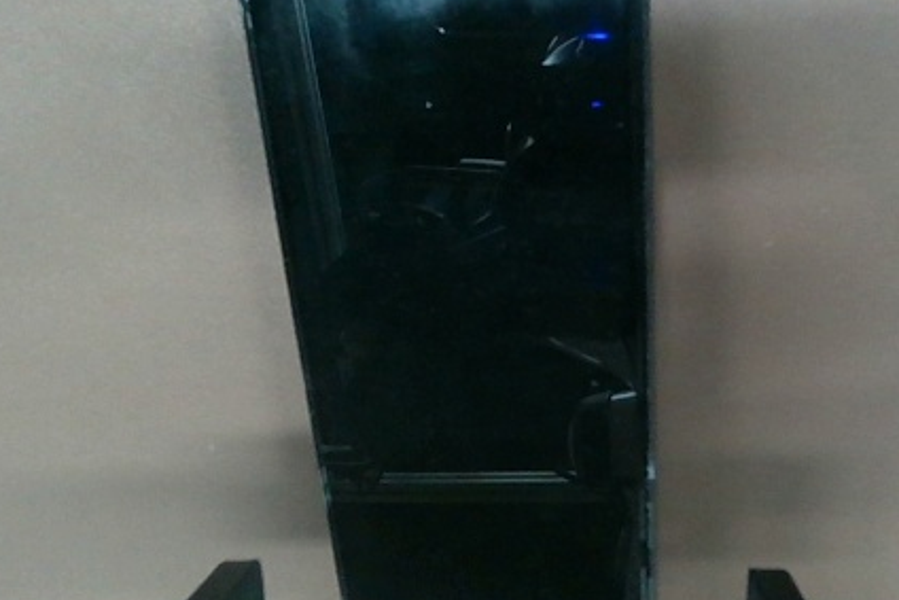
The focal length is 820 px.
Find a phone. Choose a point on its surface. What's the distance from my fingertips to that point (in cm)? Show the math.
Where the fingertips would meet: at (513, 586), depth ≈ 16.4 cm
Phone: at (450, 73), depth ≈ 13.9 cm
Forward = object depth - fingertip depth = 13.9 - 16.4 = -2.5 cm
Right of the fingertips ≈ -0.9 cm
Down from the fingertips ≈ -9.6 cm
Total distance = √(forward² + right² + down²) = √((-2.5)² + (-0.9)² + (-9.6)²) = 10.0 cm
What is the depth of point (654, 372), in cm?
16.1
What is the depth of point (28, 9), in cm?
15.3
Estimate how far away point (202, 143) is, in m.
0.162
